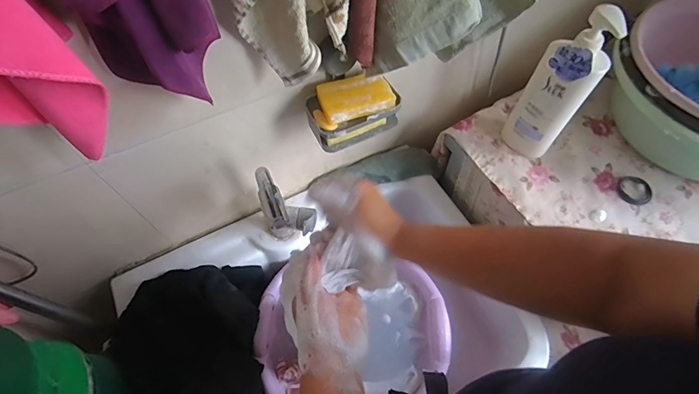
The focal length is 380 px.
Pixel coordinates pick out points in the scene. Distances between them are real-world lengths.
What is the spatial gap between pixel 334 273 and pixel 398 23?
29.5cm

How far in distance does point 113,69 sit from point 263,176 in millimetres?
219

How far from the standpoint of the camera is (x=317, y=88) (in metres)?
0.572

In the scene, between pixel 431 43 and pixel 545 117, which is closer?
pixel 431 43

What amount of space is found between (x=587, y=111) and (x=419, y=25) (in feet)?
1.631

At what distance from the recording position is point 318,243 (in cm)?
43.0

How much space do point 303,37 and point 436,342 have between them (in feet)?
1.784

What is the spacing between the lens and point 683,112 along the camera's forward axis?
56.8 centimetres

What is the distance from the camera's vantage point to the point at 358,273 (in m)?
0.426

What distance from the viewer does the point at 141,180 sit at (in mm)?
578

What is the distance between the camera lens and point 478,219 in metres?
0.747

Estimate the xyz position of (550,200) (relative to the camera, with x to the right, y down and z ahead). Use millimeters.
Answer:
(347, 7, 654)

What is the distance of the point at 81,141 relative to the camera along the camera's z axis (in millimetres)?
410

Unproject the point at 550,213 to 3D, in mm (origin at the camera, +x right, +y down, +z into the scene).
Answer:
(341, 29, 643)

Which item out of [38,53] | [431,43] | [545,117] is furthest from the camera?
[545,117]

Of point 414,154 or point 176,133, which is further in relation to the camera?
point 414,154

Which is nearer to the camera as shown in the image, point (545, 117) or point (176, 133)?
point (176, 133)

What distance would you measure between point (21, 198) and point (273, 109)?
1.166 ft

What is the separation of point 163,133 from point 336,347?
381 mm

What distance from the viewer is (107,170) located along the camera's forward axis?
53.4 cm

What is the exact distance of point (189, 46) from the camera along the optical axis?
355 mm

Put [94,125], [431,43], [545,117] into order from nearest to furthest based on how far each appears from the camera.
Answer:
[94,125] < [431,43] < [545,117]

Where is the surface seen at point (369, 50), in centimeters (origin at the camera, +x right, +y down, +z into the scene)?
(2.5, -17.9, 46.3)
